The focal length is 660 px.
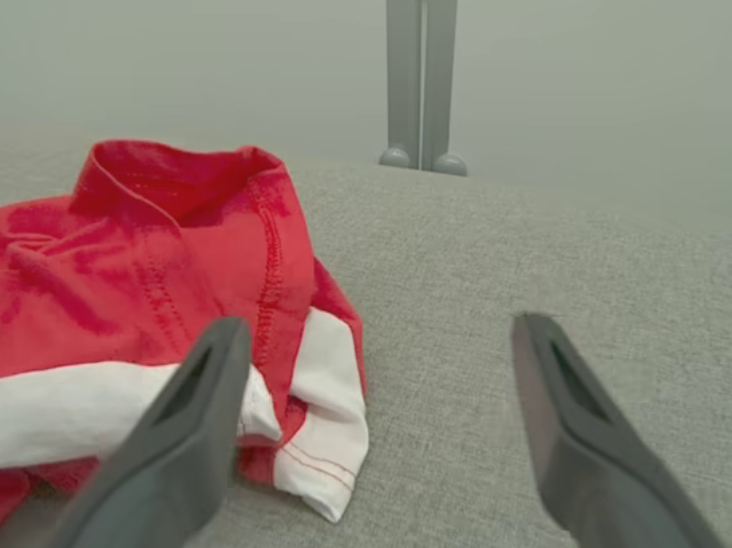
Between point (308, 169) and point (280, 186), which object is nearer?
point (280, 186)

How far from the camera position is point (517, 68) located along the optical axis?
2.323 ft

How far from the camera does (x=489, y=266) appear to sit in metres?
0.330

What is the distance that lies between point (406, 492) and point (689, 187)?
2.032ft

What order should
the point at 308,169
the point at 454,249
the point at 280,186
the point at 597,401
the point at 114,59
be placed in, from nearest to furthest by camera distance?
1. the point at 597,401
2. the point at 280,186
3. the point at 454,249
4. the point at 308,169
5. the point at 114,59

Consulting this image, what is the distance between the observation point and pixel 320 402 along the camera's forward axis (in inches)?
8.99

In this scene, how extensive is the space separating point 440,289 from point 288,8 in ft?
1.818

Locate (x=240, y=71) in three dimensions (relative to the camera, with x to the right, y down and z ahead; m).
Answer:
(-0.155, -0.250, 0.817)

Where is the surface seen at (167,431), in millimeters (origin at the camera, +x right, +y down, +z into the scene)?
(-25, 20, 83)

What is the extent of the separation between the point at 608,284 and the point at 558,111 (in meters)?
0.446

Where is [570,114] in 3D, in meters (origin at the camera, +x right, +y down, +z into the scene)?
(0.220, -0.171, 0.714)

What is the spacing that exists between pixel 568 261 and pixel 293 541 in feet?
0.665

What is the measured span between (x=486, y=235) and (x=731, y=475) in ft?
0.571

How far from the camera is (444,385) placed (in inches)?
10.16

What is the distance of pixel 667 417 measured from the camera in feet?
0.799

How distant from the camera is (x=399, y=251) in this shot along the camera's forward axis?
34.1cm

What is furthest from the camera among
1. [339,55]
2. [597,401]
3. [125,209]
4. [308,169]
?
[339,55]

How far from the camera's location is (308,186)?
414 mm

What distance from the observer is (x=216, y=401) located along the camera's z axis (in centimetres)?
9.0

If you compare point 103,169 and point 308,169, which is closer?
point 103,169

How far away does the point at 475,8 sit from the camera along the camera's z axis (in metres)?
0.689

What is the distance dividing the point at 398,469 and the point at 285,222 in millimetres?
97

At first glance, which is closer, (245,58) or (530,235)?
(530,235)
